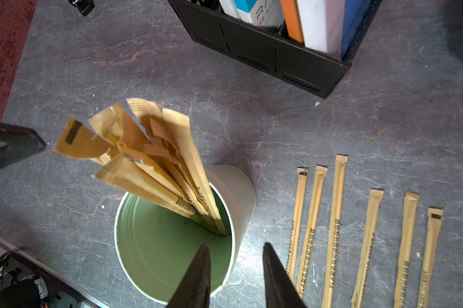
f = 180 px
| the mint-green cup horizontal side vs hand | left |
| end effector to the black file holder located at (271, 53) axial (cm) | 20 |
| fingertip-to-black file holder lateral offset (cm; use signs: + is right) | 4 |
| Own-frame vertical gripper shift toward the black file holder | up |
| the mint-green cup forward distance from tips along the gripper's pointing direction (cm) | 7 |
